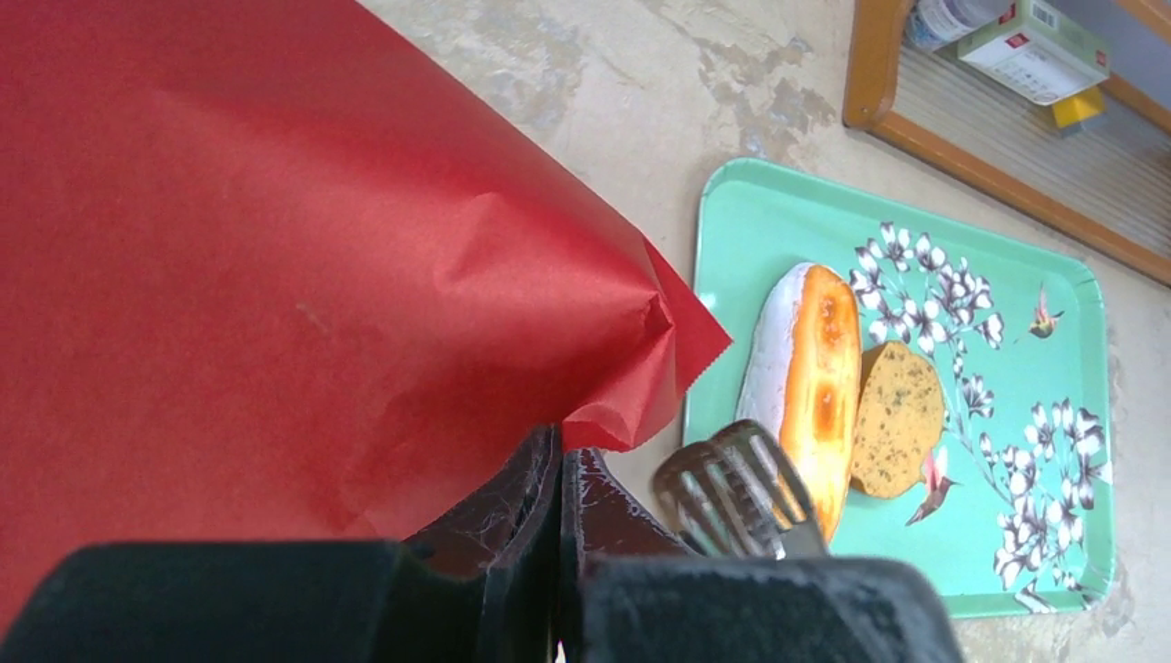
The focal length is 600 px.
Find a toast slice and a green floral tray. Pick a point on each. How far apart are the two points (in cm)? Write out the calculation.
Toast slice: pixel (895, 420), depth ≈ 41.6 cm
Green floral tray: pixel (773, 221), depth ≈ 42.7 cm
Offset in the image plane ≈ 16.4 cm
Depth offset = 42.7 − 41.6 = 1.1 cm
Total distance = √(offset in the image plane² + depth offset²) = √(16.4² + 1.1²) = 16.4 cm
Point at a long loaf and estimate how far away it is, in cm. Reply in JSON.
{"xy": [818, 375], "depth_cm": 37.1}
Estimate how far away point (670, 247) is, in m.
0.393
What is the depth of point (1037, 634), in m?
0.496
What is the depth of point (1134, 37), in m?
0.511
